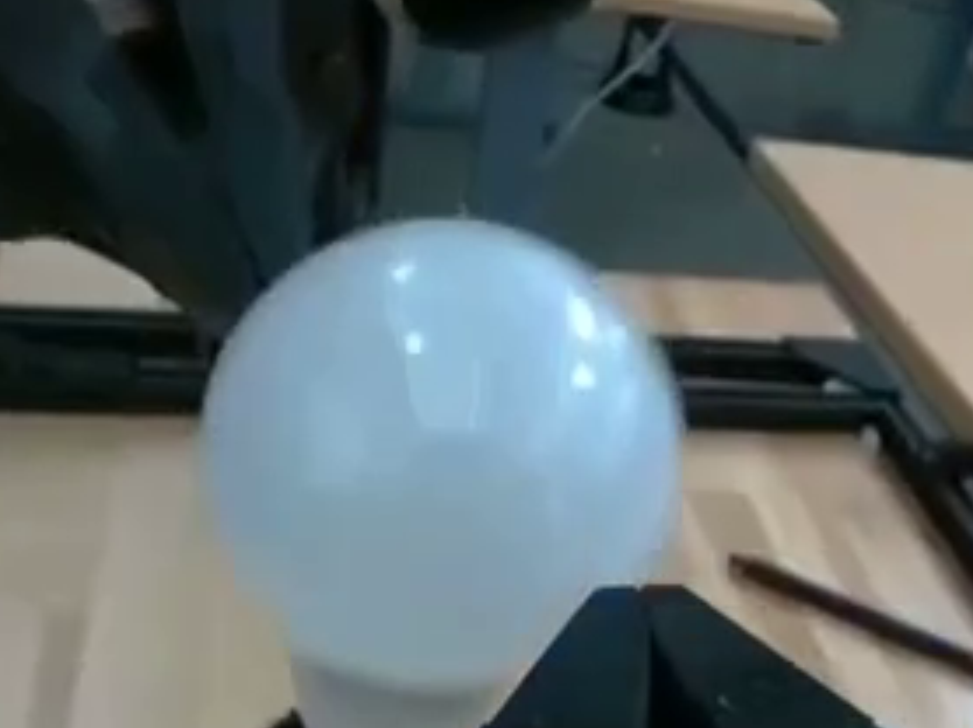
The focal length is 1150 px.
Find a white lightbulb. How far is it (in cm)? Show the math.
Position in the image: (442, 400)
Edge pixels: (273, 611), (605, 290)
Size in the image = √((605 - 273)² + (611 - 290)²) = 462 px
Actual size ≈ 5.3 cm
Distance from the camera = focal length · actual size / size in the image = 1150 · 5.3 / 462 = 13.2 cm
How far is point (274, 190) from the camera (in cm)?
15.7
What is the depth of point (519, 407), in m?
0.123
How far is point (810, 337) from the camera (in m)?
0.720
